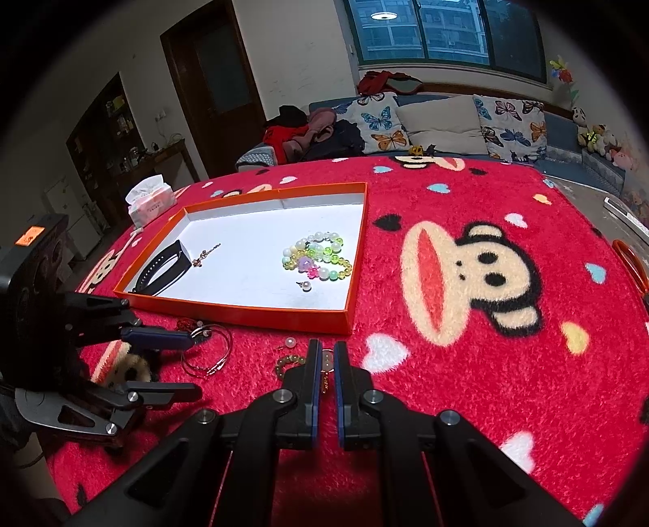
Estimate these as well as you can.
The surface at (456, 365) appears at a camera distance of 142 millimeters.
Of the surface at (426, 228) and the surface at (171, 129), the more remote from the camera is the surface at (171, 129).
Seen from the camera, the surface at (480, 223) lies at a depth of 231 millimeters.
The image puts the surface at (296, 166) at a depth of 470 millimeters.
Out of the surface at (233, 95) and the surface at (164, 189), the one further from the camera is the surface at (233, 95).
